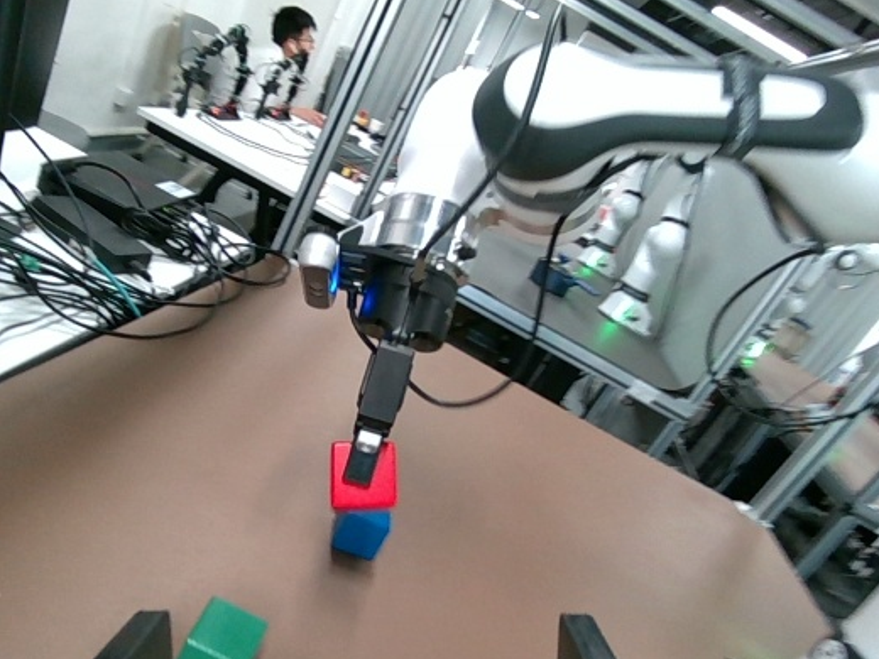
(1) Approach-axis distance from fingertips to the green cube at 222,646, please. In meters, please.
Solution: 0.305 meters
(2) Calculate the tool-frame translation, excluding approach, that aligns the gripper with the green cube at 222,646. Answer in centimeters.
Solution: 12.9 centimeters to the left, 16.3 centimeters down
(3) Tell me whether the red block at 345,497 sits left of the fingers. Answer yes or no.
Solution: Yes
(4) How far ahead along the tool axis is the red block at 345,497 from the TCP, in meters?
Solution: 0.407 meters
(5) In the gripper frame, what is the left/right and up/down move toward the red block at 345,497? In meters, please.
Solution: 0.046 meters to the left, 0.078 meters down
